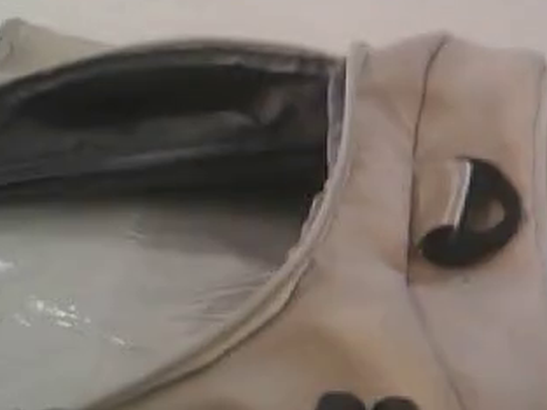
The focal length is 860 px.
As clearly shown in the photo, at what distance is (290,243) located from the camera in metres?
0.398

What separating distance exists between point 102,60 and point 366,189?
175 millimetres

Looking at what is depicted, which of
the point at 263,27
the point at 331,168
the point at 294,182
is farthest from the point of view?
the point at 263,27

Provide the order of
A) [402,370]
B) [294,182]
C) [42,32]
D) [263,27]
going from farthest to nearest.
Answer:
[263,27]
[42,32]
[294,182]
[402,370]

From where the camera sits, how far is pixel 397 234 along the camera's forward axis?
11.05 inches

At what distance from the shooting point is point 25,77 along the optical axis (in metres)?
0.414

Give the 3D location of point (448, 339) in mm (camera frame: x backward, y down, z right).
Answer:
(-230, 37, 48)

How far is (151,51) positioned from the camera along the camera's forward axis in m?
0.403

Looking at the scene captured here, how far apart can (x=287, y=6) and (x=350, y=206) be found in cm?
47.8

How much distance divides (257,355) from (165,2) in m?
0.564

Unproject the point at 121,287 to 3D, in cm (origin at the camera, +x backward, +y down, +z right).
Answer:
(-38.5, 3.6, -6.6)

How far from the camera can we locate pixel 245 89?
401mm

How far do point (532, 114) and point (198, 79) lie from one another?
16.1 cm

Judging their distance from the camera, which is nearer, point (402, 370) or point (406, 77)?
point (402, 370)

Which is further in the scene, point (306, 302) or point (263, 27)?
point (263, 27)

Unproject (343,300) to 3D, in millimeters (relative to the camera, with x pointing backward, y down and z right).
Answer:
(-236, 27, 19)

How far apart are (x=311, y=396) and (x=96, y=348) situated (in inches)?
6.07

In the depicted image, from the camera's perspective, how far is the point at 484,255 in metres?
0.276

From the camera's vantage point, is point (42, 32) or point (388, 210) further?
point (42, 32)

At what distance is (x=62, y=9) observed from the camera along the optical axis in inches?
29.66

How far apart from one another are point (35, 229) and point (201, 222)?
0.255ft

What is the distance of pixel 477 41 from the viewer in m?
0.646

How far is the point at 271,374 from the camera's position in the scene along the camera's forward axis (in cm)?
22.7
